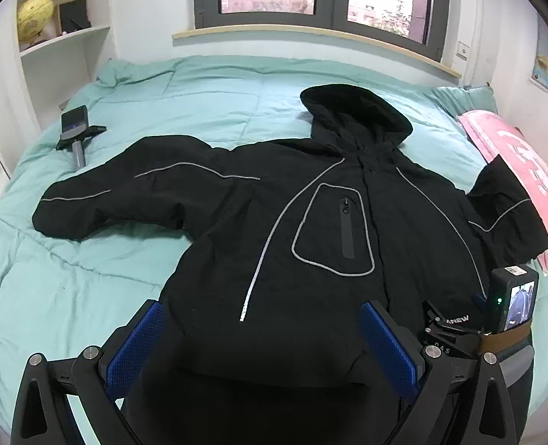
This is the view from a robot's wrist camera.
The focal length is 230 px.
the large black hooded jacket at [307, 216] camera range: 34.8 cm
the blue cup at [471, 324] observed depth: not in this picture
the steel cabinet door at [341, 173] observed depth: not visible
point [382, 54] distance to camera: 73.4 cm
point [357, 206] depth: 36.3 cm
